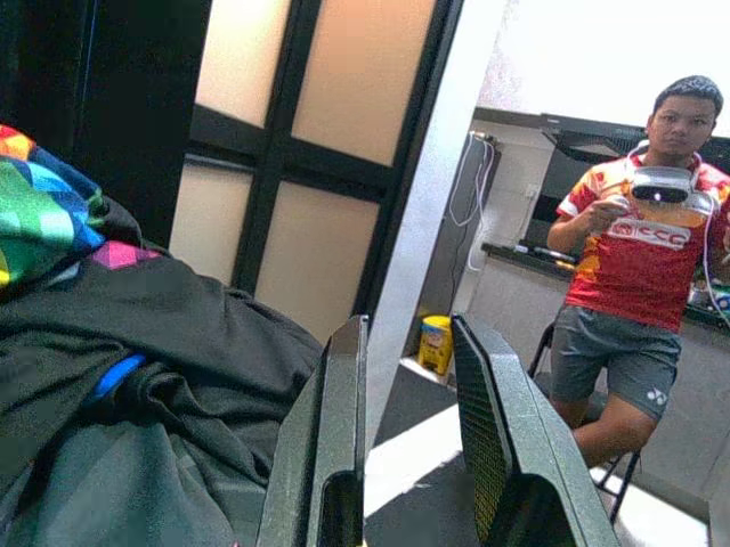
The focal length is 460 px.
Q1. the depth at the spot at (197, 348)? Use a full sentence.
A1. The distance from the camera to the spot at (197, 348) comes out to 20.6 cm.

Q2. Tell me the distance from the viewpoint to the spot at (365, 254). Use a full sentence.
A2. Relative to the camera, the spot at (365, 254) sits at a depth of 109.7 cm.

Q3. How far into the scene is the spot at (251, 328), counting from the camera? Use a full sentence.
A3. The z-distance from the camera to the spot at (251, 328) is 24.8 cm.

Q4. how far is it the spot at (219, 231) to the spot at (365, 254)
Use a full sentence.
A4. Measured in 3D, the distance from the spot at (219, 231) to the spot at (365, 254) is 37.2 cm.

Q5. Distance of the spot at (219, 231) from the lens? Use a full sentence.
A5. From the lens, the spot at (219, 231) is about 83.6 cm away.

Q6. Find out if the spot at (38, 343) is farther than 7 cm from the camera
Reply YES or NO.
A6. YES

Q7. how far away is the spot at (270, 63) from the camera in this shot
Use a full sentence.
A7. From the viewpoint of this photo, the spot at (270, 63) is 80.5 cm away.

